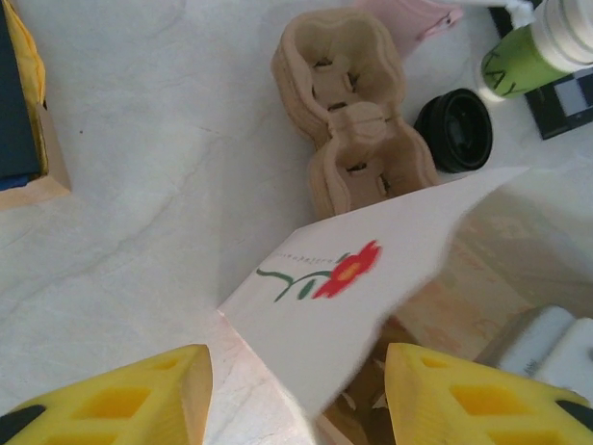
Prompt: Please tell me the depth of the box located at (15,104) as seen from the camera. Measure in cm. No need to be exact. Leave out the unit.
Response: 29

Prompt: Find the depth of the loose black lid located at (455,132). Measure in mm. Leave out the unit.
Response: 425

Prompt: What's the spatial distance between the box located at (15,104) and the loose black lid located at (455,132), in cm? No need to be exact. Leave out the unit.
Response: 42

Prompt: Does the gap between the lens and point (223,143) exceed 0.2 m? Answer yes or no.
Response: Yes

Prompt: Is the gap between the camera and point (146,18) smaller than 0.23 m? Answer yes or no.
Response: No

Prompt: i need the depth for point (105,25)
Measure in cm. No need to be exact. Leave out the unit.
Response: 36

